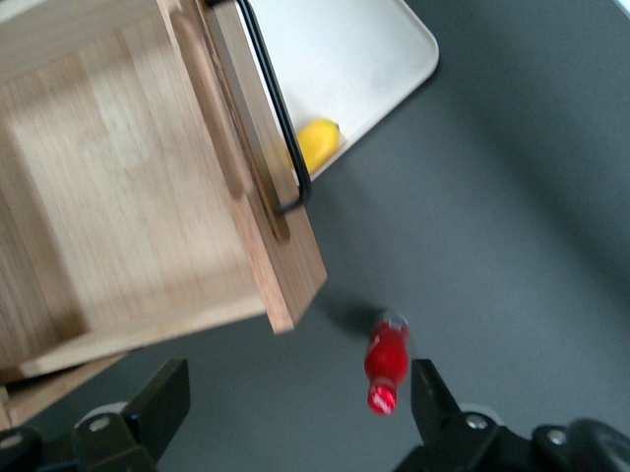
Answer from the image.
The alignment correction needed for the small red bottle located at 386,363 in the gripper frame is 8.2 cm right and 12.1 cm down.
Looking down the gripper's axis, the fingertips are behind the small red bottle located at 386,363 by 25.2 cm.
